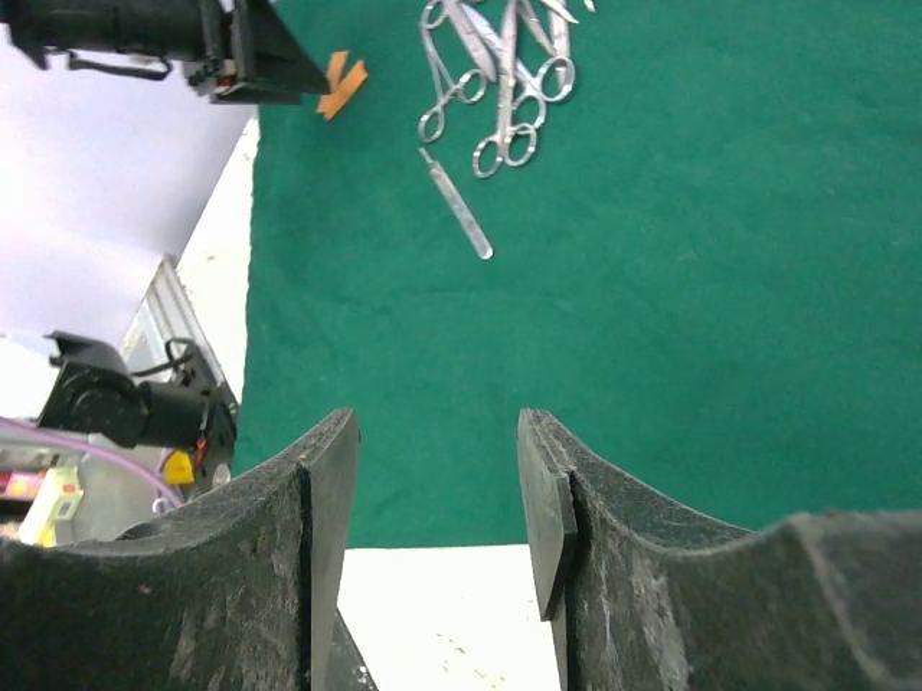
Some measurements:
1. How far must I translate sideways so my jaws align with the silver scissor-like instrument @ (479, 53)?
a: right 2.3 cm
b: left 2.3 cm
a
2. Does the green cloth @ (699, 288) lie closer than 30 cm to the tips of the claw?
a: Yes
b: No
a
